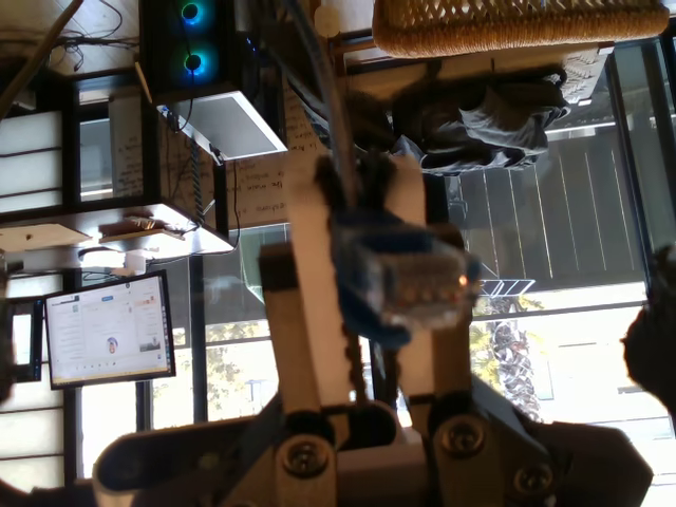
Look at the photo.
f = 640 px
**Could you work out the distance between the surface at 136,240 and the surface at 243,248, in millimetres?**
1044

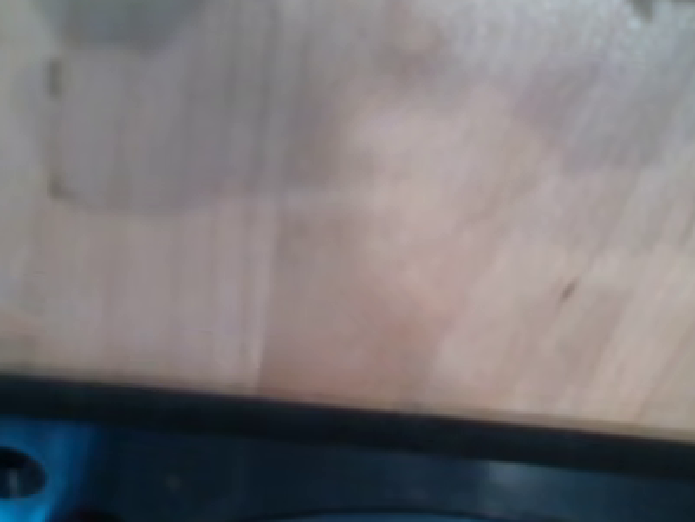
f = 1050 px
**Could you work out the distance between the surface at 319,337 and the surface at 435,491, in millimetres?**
29

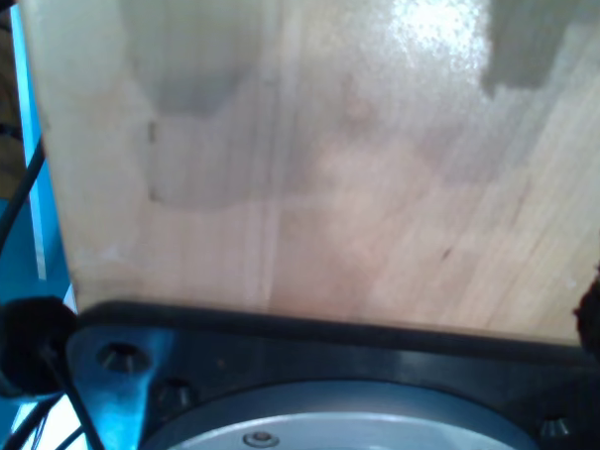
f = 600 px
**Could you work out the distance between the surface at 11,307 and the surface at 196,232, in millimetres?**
58

